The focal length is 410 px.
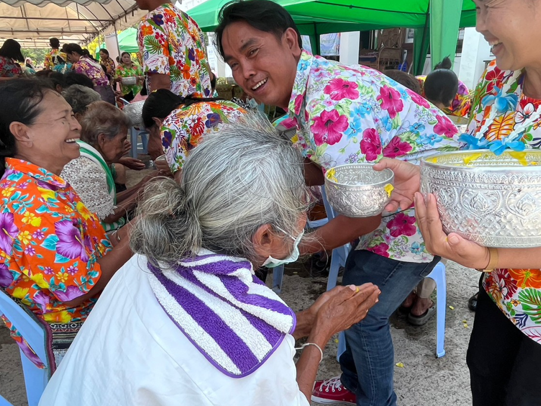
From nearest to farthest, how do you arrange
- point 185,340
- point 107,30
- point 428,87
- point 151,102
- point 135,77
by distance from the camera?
point 185,340 → point 151,102 → point 428,87 → point 135,77 → point 107,30

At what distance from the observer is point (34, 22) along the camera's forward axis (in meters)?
14.3

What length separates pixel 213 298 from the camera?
0.89 m

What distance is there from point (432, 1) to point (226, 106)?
11.1 feet

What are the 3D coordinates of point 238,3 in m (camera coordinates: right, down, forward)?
(-0.12, -0.75, 1.57)

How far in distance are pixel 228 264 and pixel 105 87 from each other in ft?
23.5

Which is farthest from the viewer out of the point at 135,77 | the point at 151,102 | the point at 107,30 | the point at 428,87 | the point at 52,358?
the point at 107,30

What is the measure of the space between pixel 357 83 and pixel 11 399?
8.11 ft

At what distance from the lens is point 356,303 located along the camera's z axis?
1.29 m

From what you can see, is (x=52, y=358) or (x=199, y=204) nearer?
(x=199, y=204)

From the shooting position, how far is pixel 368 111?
4.25 ft

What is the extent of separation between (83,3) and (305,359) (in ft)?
22.6

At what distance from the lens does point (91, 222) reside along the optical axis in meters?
1.87

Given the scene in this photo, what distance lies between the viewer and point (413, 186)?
1.28 m

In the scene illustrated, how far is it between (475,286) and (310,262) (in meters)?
1.35

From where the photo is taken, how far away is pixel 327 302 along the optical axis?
1.29m

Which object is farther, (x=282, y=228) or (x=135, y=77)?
(x=135, y=77)

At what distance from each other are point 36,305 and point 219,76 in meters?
13.2

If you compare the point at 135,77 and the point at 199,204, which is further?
the point at 135,77

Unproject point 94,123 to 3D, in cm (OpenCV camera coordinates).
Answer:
(-127, -57, 308)

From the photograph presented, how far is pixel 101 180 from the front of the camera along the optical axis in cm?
249

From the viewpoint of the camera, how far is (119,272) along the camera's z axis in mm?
1088

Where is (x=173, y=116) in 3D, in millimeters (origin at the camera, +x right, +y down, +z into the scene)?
(-601, -535, 2624)
